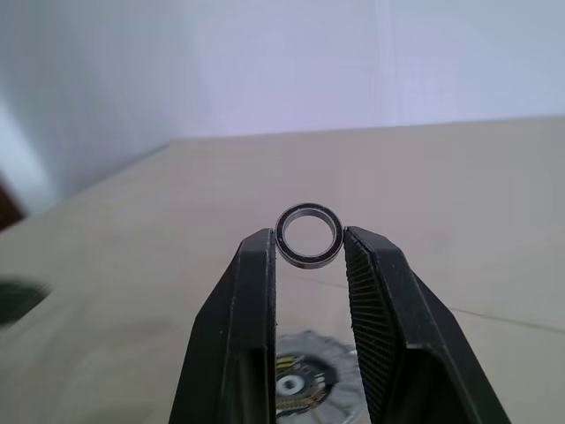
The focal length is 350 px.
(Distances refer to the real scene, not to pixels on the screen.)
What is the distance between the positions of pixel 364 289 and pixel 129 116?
2.956 feet

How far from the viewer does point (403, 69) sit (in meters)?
0.523

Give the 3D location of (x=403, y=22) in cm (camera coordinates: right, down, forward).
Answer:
(17.7, -27.1, 48.8)

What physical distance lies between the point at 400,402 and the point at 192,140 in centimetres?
82.4

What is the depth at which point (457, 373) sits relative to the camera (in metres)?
0.056

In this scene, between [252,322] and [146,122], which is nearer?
[252,322]

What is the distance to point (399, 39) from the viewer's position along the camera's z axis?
502 mm

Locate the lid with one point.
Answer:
(305, 374)

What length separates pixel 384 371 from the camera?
64 mm

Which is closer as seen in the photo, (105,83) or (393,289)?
(393,289)

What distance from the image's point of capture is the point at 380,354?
2.60 inches

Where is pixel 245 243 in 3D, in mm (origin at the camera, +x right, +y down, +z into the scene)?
(-8, 7, 83)

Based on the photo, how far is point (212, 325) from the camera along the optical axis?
0.207 ft

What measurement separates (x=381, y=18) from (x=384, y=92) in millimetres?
106

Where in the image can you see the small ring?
(308, 236)

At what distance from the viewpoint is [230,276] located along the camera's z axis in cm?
7.2

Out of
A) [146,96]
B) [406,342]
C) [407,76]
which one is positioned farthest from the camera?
[146,96]

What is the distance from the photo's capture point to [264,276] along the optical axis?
2.80 inches

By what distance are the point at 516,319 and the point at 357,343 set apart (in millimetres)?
182
